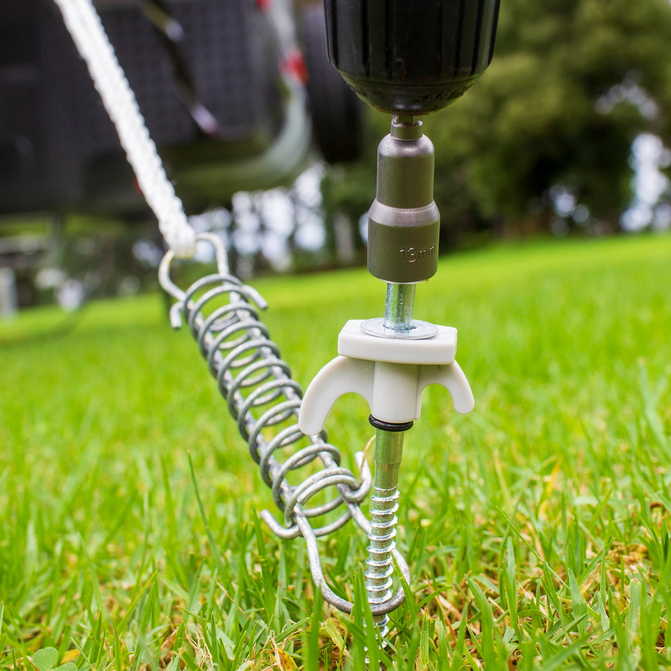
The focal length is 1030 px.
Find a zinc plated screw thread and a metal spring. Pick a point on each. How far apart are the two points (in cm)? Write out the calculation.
Zinc plated screw thread: pixel (384, 521), depth ≈ 27.2 cm
Metal spring: pixel (276, 405), depth ≈ 32.4 cm
Gap in the image plane ≈ 4.1 cm
Depth gap = 32.4 − 27.2 = 5.2 cm
Total distance = √(gap in the image plane² + depth gap²) = √(4.1² + 5.2²) = 6.6 cm
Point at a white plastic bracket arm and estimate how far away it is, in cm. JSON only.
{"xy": [385, 376], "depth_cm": 25.2}
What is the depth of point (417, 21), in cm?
21.9
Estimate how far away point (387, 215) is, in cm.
23.8
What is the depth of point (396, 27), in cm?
22.0
